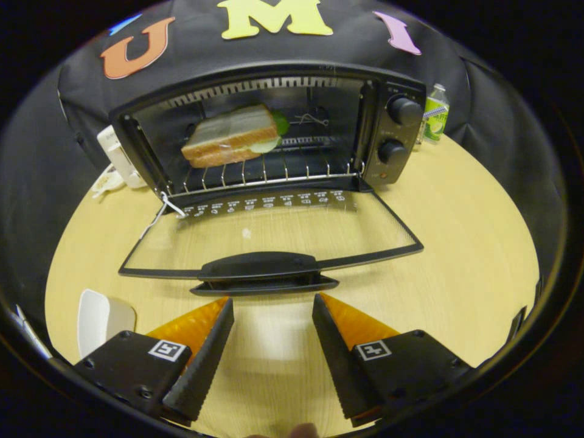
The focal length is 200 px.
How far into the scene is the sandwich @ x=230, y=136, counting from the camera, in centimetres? 17.4 cm.
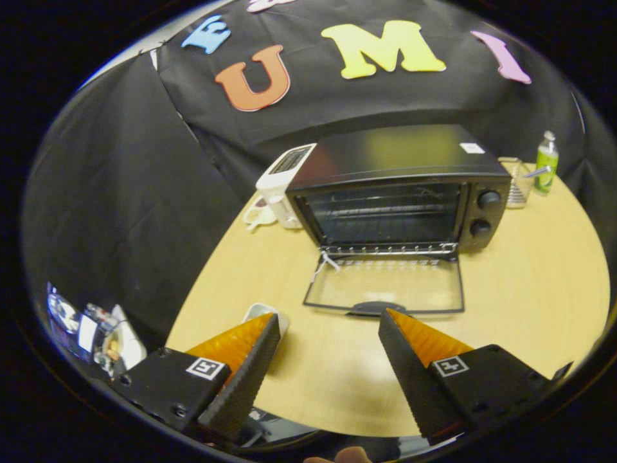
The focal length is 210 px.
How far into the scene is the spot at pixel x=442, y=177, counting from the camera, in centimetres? 21.6 cm.
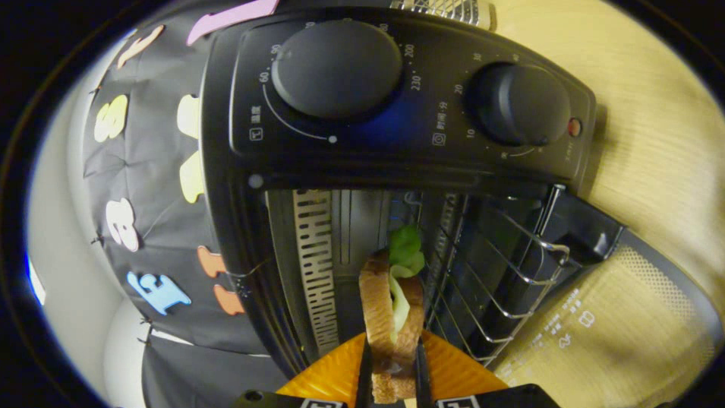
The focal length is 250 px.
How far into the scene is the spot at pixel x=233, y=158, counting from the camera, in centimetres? 7.9 cm.
